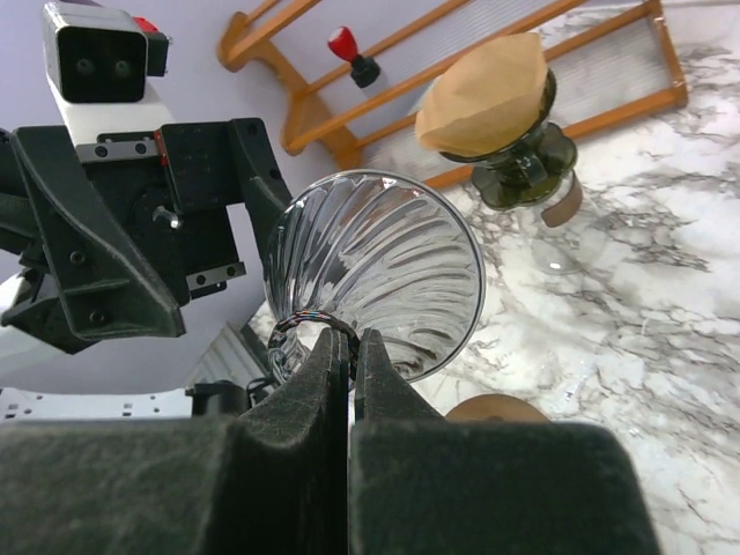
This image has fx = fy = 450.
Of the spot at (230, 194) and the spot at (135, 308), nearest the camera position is the spot at (135, 308).
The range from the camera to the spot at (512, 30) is 48.9 centimetres.
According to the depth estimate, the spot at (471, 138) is 35.3 centimetres from the camera.
